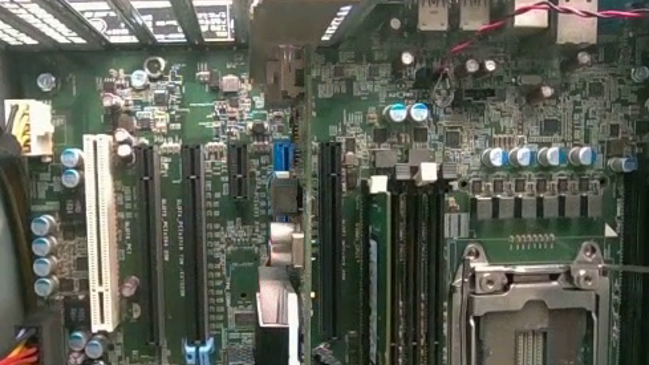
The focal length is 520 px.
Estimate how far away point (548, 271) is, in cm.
23.7
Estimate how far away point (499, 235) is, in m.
0.24
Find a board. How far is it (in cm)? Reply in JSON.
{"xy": [173, 102], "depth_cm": 23.5}
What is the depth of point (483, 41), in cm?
23.0
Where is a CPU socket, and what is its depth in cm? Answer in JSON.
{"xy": [528, 348], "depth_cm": 24.5}
